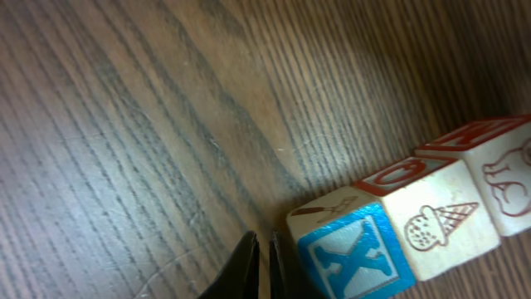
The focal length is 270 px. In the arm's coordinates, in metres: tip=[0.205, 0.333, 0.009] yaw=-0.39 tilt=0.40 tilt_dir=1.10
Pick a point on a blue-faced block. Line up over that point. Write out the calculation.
Blue-faced block: at (353, 257)
Going straight down, the gripper lands at: (261, 229)
Gap right in the picture ≈ 0.029 m
Gap up in the picture ≈ 0.001 m
Picture right, in the arm's axes = (cos(yaw), sin(yaw)) = (cos(-0.39), sin(-0.39)) = (0.925, -0.380)
Picture up, in the arm's axes = (-sin(yaw), cos(yaw)) = (0.380, 0.925)
Move = gap right × picture right + gap up × picture up = 0.029 × (0.925, -0.380) + 0.001 × (0.380, 0.925) = (0.027, -0.010) m
New position = tip + move = (0.205, 0.333) + (0.027, -0.010) = (0.232, 0.323) m
Length of the move = √(0.027² + (-0.010)²) = 0.029 m
Already lined up (within 0.02 m)? 0.029 ≥ 0.02, so no
